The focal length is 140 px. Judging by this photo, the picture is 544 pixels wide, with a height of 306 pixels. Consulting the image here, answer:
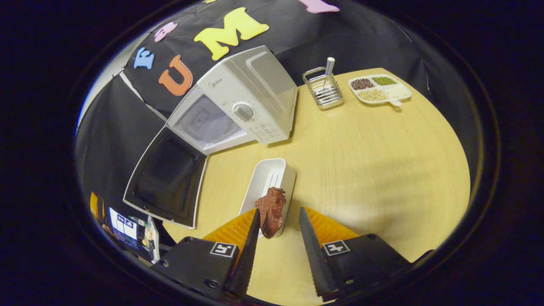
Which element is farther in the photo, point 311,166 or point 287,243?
point 311,166

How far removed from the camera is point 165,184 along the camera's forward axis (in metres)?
0.333

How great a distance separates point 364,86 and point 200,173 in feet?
2.175

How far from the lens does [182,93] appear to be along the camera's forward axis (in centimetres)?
63.4

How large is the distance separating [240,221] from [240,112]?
0.729 ft

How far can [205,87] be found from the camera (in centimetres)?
21.6

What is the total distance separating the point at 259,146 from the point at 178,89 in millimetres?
745

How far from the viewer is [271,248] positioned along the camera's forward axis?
19.2 centimetres

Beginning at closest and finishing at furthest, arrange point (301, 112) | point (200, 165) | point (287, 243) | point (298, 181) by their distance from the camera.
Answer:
point (287, 243), point (298, 181), point (301, 112), point (200, 165)

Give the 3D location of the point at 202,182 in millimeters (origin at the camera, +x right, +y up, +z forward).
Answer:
(-281, -121, 471)

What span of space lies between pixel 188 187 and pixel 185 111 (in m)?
0.298

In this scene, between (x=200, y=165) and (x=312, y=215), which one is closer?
(x=312, y=215)

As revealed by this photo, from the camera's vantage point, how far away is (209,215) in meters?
0.338

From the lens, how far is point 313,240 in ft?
0.263

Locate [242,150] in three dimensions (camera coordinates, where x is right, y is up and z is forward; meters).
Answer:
(-0.102, 0.020, 0.430)

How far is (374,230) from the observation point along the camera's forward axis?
0.410ft

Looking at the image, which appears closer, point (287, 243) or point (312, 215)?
point (312, 215)

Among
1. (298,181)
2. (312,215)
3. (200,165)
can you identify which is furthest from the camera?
(200,165)

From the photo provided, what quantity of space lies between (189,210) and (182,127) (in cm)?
36.2

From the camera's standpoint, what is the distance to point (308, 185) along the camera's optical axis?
23.7cm

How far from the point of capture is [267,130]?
0.305 meters

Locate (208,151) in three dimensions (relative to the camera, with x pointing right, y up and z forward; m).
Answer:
(-0.279, 0.022, 0.533)

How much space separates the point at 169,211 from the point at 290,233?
0.361 metres
